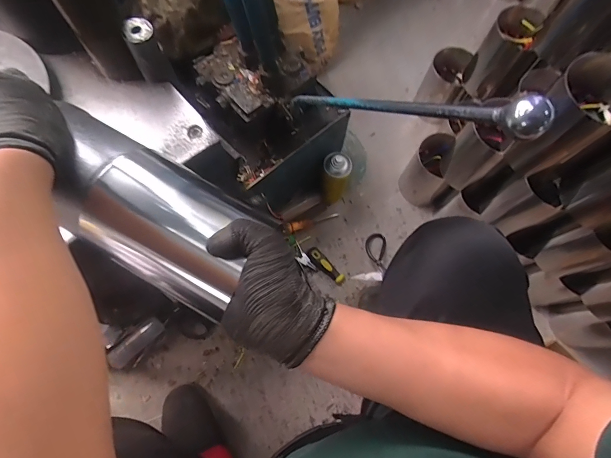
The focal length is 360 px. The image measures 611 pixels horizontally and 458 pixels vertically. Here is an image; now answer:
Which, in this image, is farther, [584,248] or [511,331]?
[584,248]

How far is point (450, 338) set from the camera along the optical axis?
1.009 feet

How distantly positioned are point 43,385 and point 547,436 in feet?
1.126

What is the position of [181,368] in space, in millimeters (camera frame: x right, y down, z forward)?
(-274, 309, 786)

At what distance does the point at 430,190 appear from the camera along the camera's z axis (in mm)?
869

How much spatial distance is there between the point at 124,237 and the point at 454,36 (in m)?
1.248

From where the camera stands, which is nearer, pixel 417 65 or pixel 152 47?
pixel 152 47

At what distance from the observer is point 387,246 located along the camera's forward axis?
0.896 metres

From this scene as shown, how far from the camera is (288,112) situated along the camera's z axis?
606mm

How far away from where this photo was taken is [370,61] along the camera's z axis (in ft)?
3.683

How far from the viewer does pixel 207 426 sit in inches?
28.63

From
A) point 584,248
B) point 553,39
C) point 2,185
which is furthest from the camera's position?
point 553,39

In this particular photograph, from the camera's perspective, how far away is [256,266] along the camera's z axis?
10.99 inches

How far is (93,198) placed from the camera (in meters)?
0.326

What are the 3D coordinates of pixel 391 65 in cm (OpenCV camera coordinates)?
(26.3, -50.3, 109.1)

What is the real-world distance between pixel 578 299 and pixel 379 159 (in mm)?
546

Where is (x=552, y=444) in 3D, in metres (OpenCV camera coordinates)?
(0.191, 0.167, 0.276)

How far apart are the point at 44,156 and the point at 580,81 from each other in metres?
0.704

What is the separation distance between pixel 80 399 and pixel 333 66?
1.051 m

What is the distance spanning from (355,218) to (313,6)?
55.0 centimetres

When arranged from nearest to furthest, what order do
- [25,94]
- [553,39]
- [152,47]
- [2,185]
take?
[2,185]
[25,94]
[152,47]
[553,39]

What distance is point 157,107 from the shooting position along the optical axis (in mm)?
489

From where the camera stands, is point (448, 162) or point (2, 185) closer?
point (2, 185)
